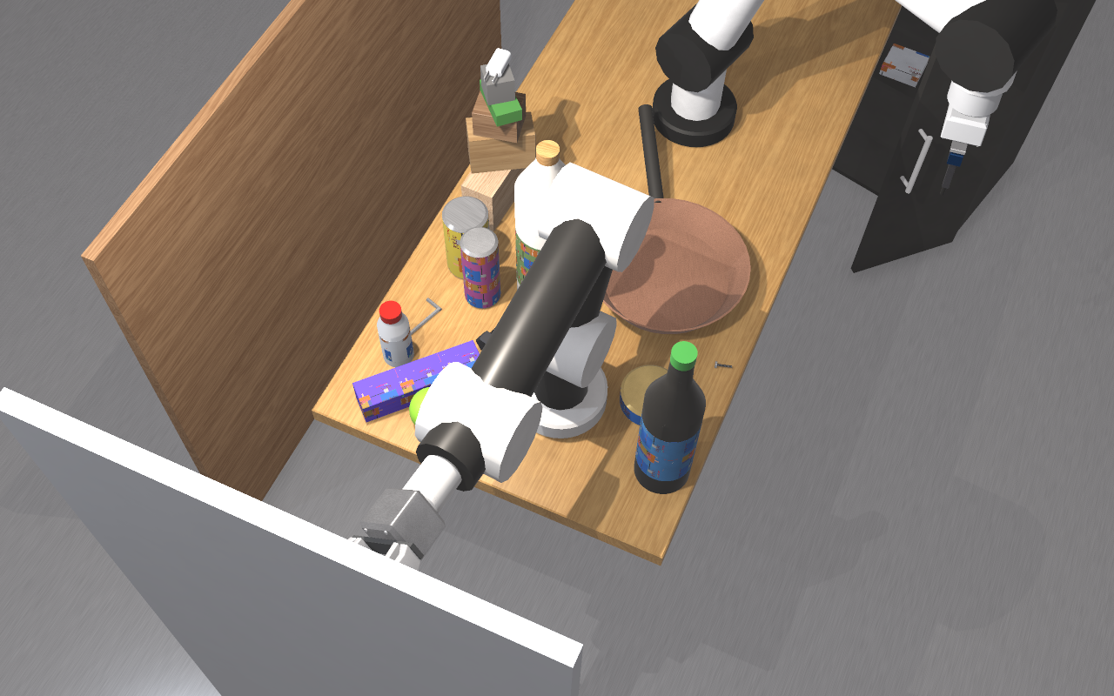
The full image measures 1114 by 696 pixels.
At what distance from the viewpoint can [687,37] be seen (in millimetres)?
1762

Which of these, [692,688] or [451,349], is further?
[692,688]

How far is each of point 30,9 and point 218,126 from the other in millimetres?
1694

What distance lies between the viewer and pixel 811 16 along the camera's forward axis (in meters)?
2.095

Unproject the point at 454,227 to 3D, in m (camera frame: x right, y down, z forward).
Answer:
(-0.144, -0.169, 1.690)

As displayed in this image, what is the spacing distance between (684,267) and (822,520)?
2.567 feet

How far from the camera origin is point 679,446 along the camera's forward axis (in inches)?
58.82

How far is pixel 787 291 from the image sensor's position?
2.632 metres

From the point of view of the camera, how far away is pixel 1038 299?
8.627 feet

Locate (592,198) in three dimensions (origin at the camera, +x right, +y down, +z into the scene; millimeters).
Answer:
(41, -175, 1408)

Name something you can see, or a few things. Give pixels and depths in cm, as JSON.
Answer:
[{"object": "can", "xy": [480, 267], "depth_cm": 167.2}, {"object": "box", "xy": [407, 381], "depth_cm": 165.1}]

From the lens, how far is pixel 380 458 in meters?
2.406

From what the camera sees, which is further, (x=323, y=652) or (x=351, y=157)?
(x=351, y=157)

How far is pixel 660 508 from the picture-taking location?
1599mm

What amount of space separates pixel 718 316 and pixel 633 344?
0.421 feet

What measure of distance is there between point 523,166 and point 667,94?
30.6 centimetres

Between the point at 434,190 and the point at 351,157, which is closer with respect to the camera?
the point at 351,157

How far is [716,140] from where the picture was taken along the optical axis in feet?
6.323
